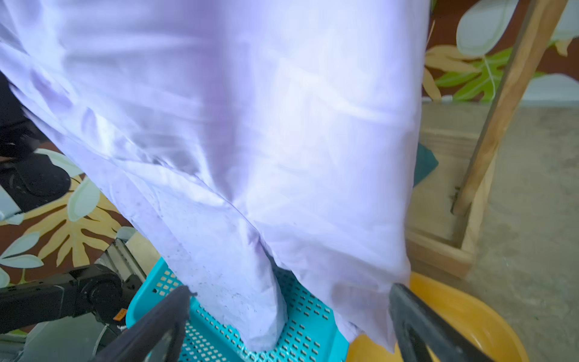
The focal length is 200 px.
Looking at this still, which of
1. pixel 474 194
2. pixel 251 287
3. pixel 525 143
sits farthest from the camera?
pixel 525 143

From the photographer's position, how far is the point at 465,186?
0.956 ft

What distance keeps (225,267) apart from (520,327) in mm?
365

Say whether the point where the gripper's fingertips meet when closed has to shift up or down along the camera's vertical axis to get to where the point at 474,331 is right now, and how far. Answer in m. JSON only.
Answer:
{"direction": "down", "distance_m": 0.124}

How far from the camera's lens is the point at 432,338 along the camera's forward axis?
68mm

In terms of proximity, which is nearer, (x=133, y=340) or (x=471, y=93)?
(x=133, y=340)

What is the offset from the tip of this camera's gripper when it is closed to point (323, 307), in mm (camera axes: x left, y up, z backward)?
(-58, -145, -239)

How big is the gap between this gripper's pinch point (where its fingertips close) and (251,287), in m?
0.155

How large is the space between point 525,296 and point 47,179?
687 millimetres

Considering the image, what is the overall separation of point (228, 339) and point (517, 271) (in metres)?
0.449

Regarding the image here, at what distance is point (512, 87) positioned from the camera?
0.605ft

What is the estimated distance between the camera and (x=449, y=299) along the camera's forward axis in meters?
0.250

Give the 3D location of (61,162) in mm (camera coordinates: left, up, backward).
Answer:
(595, 43, -532)

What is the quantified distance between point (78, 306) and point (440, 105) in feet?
2.868

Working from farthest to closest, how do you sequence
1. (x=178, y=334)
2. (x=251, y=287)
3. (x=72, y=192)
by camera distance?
(x=72, y=192) > (x=251, y=287) > (x=178, y=334)

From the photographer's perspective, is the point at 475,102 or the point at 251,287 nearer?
the point at 251,287

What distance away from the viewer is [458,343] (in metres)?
0.061

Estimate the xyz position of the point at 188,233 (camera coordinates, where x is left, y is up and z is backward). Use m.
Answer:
(0.104, -0.051, -0.211)

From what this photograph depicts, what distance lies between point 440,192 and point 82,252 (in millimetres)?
941

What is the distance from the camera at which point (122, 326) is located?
1.379 ft

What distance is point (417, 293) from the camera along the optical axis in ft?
0.915

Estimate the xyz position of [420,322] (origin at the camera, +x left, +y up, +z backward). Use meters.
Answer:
(-0.048, -0.048, -0.073)

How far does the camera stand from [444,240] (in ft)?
1.076

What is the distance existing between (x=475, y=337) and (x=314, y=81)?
0.357m

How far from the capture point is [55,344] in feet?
1.614

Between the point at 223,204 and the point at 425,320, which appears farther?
the point at 223,204

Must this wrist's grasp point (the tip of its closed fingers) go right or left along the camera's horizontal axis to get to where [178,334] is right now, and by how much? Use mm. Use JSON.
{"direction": "left", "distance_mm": 47}
